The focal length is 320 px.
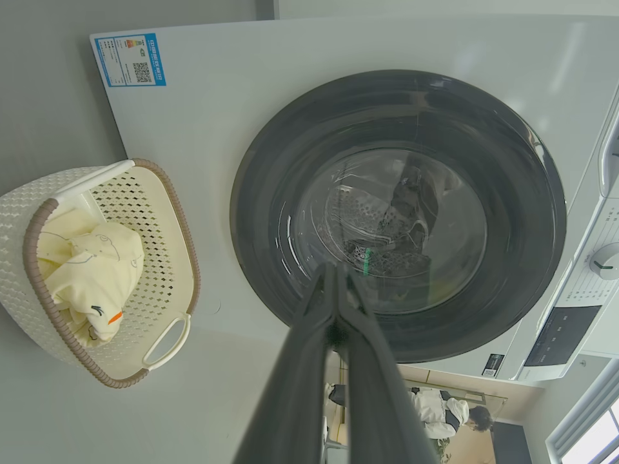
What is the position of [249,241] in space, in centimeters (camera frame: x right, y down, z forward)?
(-9.0, 1.4, 48.4)

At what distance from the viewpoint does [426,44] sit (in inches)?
13.03

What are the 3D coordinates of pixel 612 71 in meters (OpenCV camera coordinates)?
(0.322, -0.172, 0.300)

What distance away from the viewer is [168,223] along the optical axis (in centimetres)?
49.3

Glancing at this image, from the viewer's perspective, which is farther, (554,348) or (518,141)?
(554,348)

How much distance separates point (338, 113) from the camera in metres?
0.37

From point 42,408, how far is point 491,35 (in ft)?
2.50

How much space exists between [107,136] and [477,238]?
557mm

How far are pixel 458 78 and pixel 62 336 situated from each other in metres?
0.51

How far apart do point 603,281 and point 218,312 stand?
0.65 meters

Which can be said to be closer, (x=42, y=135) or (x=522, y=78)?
(x=522, y=78)

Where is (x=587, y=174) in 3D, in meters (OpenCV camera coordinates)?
(0.341, -0.071, 0.360)

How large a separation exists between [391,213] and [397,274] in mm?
113

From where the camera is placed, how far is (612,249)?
0.39 meters

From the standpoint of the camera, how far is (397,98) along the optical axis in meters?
0.35

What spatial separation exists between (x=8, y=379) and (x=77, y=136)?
13.45 inches

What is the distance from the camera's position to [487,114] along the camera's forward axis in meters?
0.34

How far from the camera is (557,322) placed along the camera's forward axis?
0.48m

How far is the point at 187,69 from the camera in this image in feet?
1.31

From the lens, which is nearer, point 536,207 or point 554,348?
point 536,207

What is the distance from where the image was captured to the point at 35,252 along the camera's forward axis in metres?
0.30
